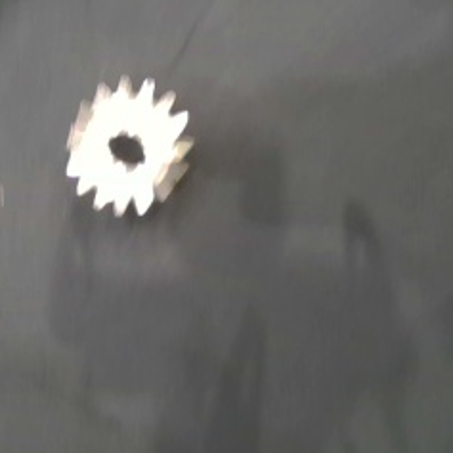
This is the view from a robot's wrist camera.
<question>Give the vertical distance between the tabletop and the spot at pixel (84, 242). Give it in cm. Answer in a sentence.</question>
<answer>It's 0.0 cm up.</answer>
